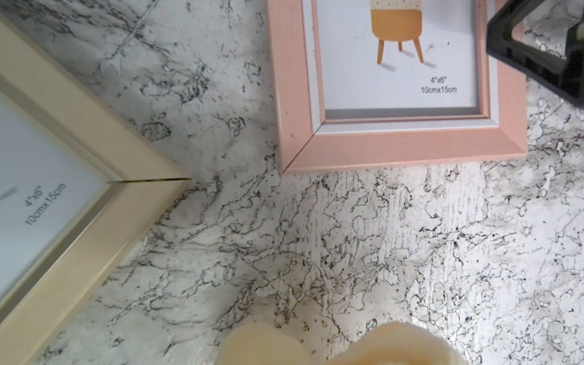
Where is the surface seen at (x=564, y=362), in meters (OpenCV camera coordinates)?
(0.193, 0.120, 0.223)

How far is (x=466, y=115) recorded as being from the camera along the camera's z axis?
0.666ft

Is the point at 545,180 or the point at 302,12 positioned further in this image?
the point at 545,180

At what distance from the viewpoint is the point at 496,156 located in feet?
0.65

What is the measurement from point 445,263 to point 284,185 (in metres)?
0.11

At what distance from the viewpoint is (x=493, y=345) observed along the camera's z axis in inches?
8.60

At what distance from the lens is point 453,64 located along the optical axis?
8.18 inches

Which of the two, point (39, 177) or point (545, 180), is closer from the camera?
point (39, 177)

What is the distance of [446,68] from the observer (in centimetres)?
20.8

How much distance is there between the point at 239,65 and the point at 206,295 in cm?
11.5

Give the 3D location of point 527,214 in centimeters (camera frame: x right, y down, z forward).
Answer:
(15.6, 1.9, 22.0)

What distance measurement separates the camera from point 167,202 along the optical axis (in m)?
0.19

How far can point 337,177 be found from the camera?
0.21 meters

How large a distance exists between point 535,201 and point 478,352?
0.333 feet

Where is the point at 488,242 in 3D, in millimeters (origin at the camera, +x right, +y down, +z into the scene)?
(127, 36, 217)

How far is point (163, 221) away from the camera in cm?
20.2

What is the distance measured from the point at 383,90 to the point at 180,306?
0.15 meters

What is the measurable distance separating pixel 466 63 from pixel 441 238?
0.10 m

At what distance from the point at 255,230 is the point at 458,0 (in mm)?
169

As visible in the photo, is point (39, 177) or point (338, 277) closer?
point (39, 177)

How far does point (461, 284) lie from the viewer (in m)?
0.22
